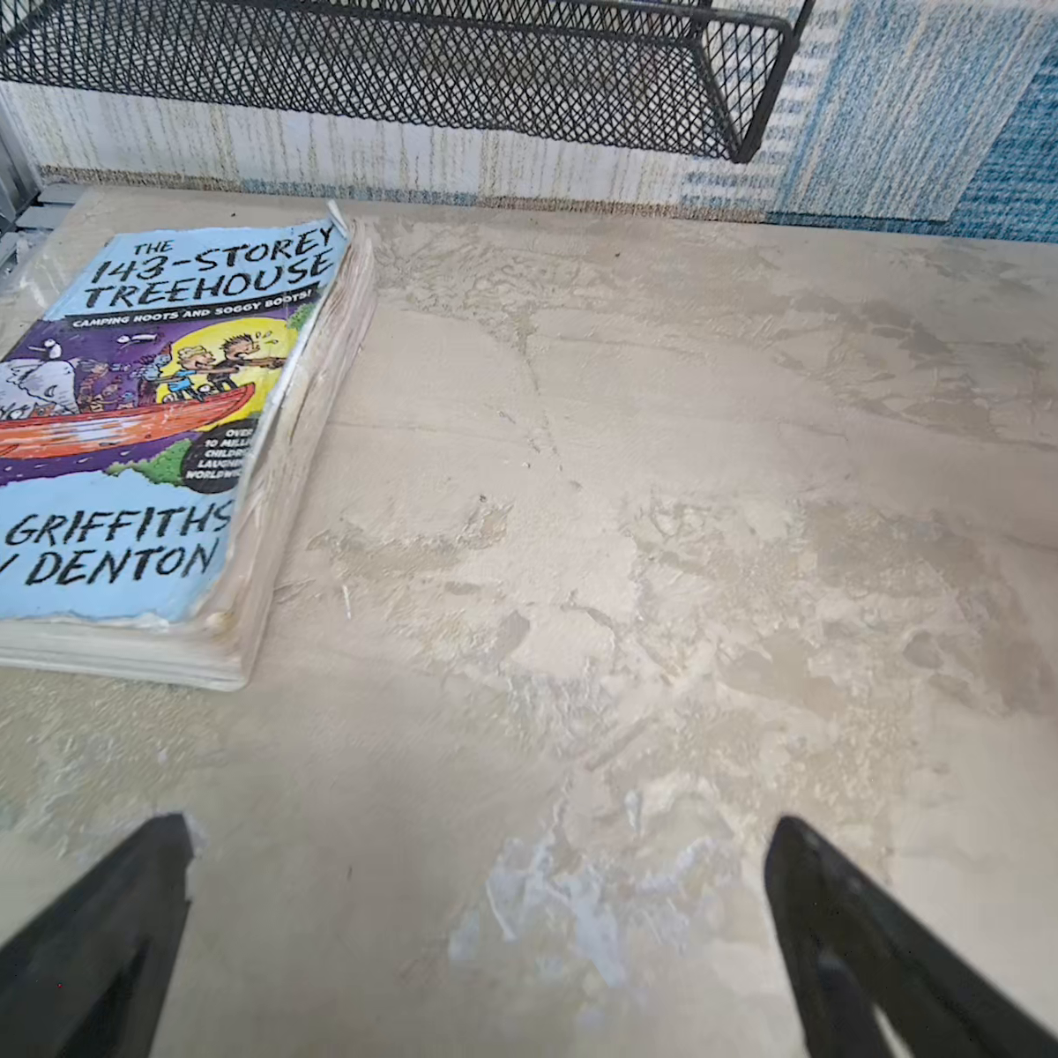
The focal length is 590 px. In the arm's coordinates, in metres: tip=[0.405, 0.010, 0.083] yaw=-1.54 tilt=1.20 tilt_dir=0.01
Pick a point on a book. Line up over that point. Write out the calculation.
Book: pixel (74, 538)
Where the gripper would land: (462, 924)
Offset right in the picture: about -0.111 m
Offset up in the picture: about 0.079 m
Picture right, in the arm's axes = (cos(yaw), sin(yaw)) = (cos(-1.54), sin(-1.54)) = (0.031, -1.000)
Picture up, in the arm's axes = (-sin(yaw), cos(yaw)) = (1.000, 0.031)
Move = offset right * picture right + offset up * picture up = -0.111 * (0.031, -1.000) + 0.079 * (1.000, 0.031) = (0.076, 0.113) m
Target = tip + move = (0.405, 0.010) + (0.076, 0.113) = (0.481, 0.123) m
Distance to move = sqrt(0.076^2 + 0.113^2) = 0.136 m
Lined up already (within 0.02 m)? 0.136 >= 0.02, so no
